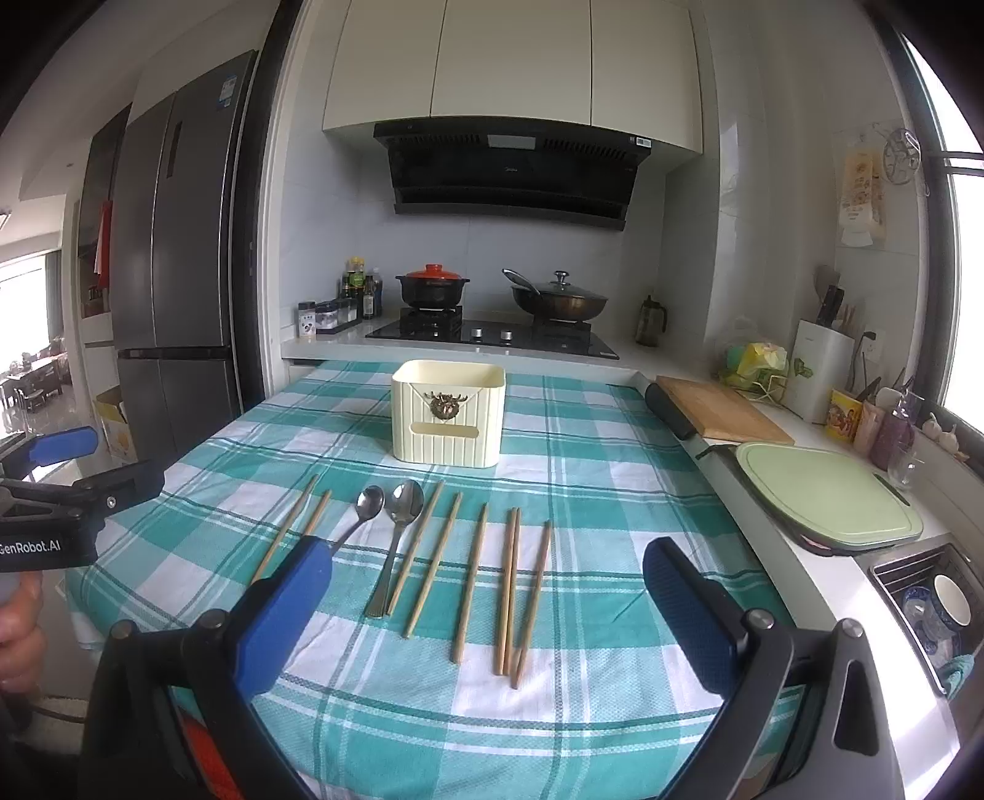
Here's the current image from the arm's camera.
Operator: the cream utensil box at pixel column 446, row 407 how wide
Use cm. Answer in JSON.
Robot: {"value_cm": 15.7}
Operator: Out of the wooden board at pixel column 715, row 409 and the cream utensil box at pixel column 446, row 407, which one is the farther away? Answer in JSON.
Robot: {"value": "wooden board"}
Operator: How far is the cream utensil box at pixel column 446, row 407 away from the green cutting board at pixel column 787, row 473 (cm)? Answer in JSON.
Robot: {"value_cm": 52.0}
